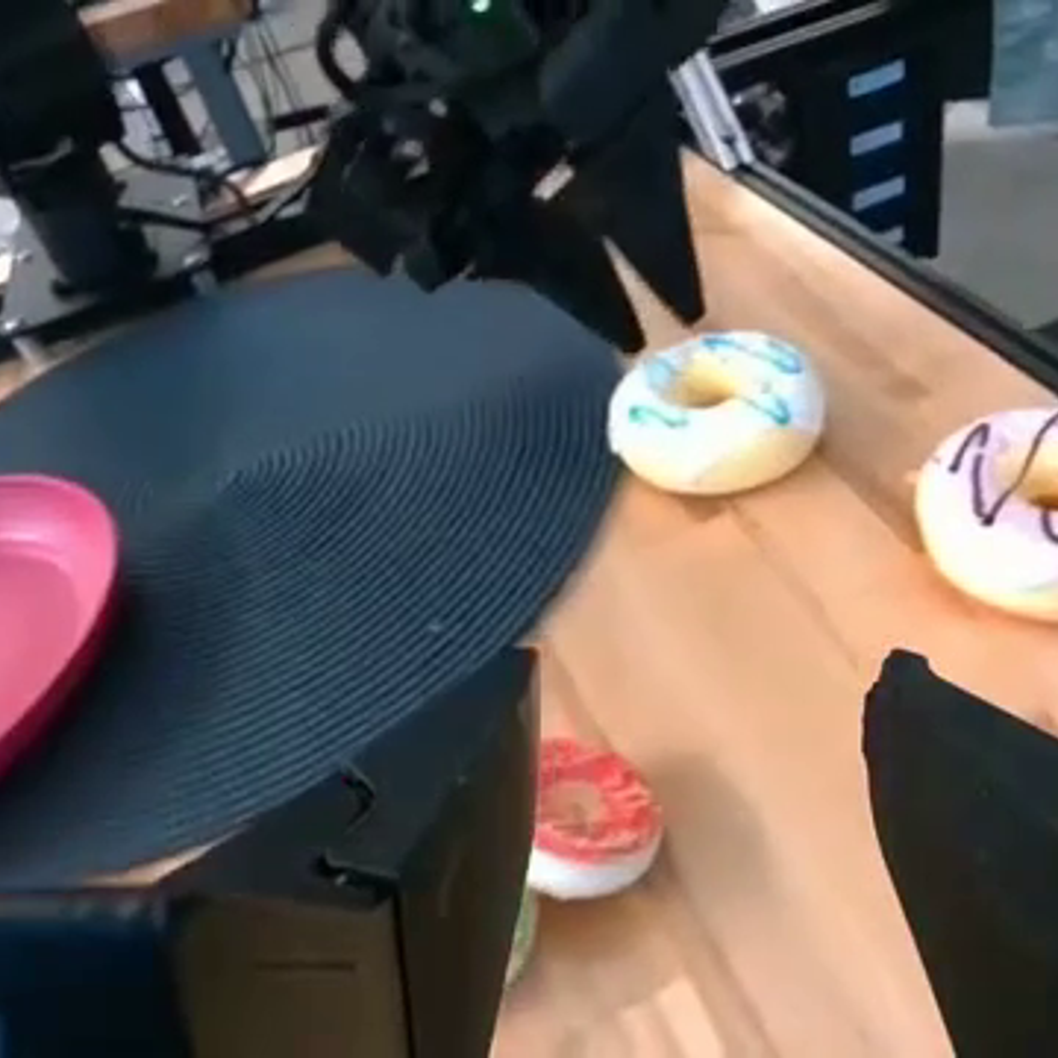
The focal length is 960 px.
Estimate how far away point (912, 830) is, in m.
0.09
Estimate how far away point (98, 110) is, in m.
0.55
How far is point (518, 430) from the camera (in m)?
0.42
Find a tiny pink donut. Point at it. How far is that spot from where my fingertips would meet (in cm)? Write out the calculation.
Where the fingertips would meet: pixel (718, 704), depth ≈ 11.0 cm
Tiny pink donut: pixel (580, 818), depth ≈ 25.2 cm
Ahead = object depth − fingertip depth = 25.2 − 11.0 = 14.2 cm
Right of the fingertips ≈ -2.3 cm
Down from the fingertips ≈ 5.5 cm
Total distance = √(ahead² + right² + down²) = √(14.2² + (-2.3)² + 5.5²) = 15.4 cm
